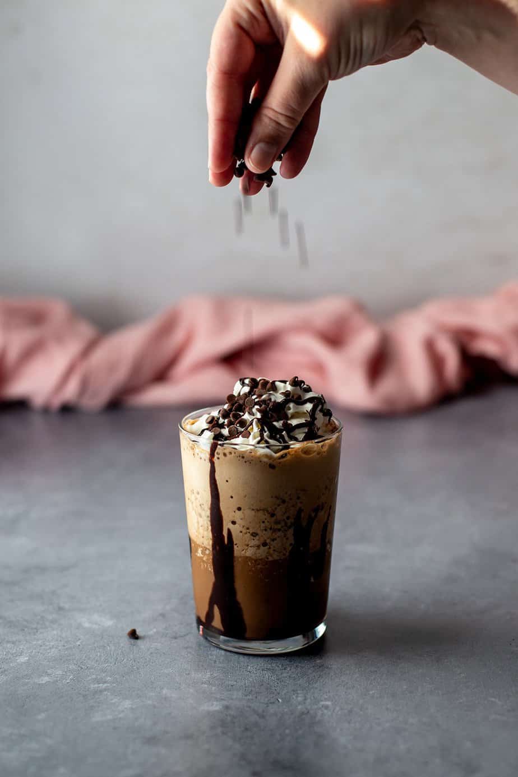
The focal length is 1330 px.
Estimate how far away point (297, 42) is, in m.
0.67
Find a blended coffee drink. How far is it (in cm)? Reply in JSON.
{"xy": [262, 514], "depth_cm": 65.8}
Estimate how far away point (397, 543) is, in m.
0.82
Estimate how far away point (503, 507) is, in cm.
88.0
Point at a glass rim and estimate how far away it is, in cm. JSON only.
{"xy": [252, 445], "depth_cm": 64.9}
